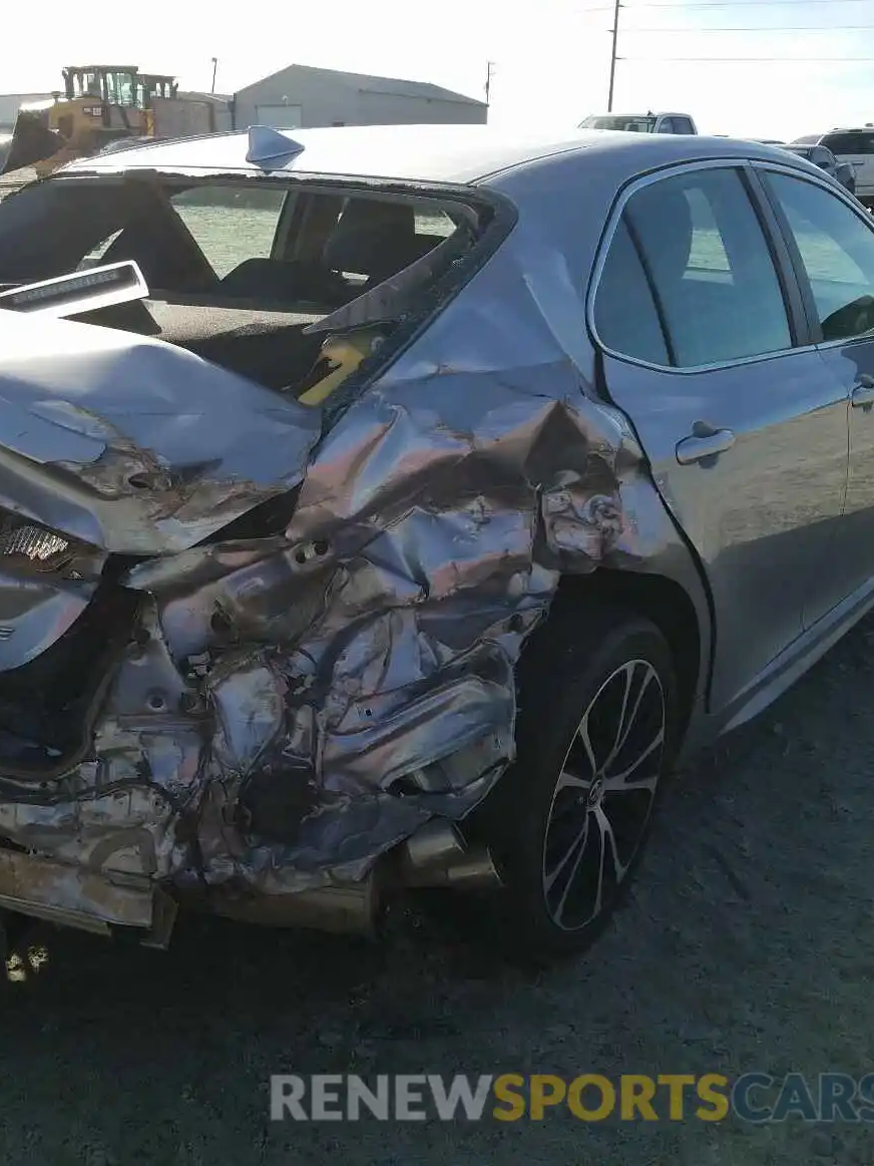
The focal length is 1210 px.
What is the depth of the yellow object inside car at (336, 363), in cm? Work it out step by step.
Endpoints: (368, 330), (303, 403)
Physical size ~ 18.6 cm
Size in the image = sqrt((368 - 303)**2 + (403 - 330)**2) = 98 px
Distance from the camera = focal length * physical size / size in the image = 1210 * 18.6 / 98 = 229.7 cm
